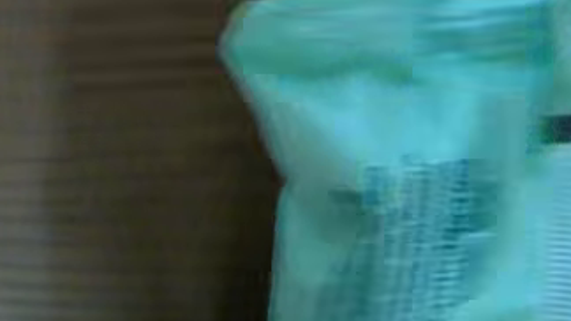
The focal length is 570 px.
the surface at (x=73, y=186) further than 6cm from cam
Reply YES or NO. YES
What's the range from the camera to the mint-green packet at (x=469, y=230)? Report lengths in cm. The depth is 7.7cm.
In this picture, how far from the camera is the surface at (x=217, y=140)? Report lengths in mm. Looks like 85mm.
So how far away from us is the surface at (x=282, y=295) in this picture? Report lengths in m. Approximately 0.078m.
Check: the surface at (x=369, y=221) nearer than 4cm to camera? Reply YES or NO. NO
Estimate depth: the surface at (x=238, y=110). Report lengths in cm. 8.4cm, roughly.
